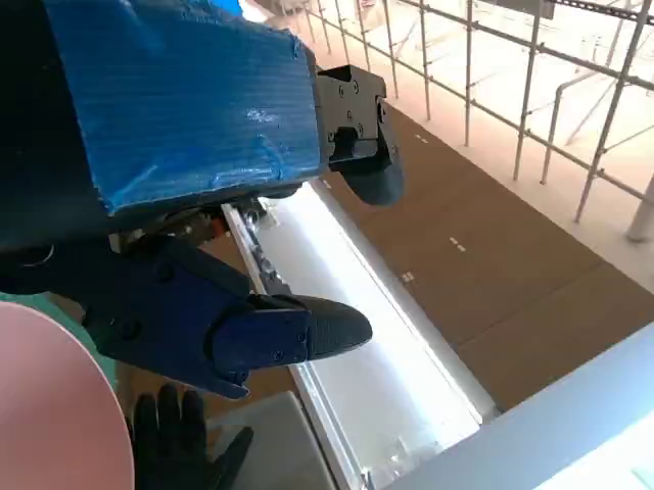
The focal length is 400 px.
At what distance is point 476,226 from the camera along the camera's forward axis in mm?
2100

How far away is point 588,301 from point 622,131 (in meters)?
1.228

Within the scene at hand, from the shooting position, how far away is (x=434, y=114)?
3218 mm

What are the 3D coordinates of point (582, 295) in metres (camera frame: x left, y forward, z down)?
(-1.107, 1.709, 0.207)

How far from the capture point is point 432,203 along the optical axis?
229.2 cm

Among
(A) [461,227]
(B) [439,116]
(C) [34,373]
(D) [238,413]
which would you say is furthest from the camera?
(B) [439,116]

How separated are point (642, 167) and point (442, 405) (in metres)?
1.757

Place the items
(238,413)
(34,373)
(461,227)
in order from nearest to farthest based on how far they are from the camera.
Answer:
(34,373)
(238,413)
(461,227)

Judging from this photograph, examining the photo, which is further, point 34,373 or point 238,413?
point 238,413

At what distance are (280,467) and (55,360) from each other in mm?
1284

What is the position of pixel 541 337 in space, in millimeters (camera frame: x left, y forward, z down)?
(-892, 1648, 373)

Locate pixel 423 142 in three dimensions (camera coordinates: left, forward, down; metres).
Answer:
(-0.657, 2.688, -0.707)

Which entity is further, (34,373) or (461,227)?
(461,227)

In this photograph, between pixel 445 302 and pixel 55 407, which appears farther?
pixel 445 302

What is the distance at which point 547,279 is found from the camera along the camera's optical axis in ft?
5.911

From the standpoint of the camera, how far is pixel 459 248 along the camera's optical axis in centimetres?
203.9

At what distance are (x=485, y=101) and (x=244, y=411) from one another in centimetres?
265.9

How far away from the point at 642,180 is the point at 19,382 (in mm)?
2828

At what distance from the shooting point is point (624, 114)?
224.5cm

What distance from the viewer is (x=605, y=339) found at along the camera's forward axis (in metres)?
1.574

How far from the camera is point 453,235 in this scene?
2105 mm

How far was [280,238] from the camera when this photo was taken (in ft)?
9.074

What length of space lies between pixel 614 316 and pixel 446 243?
2.575 ft
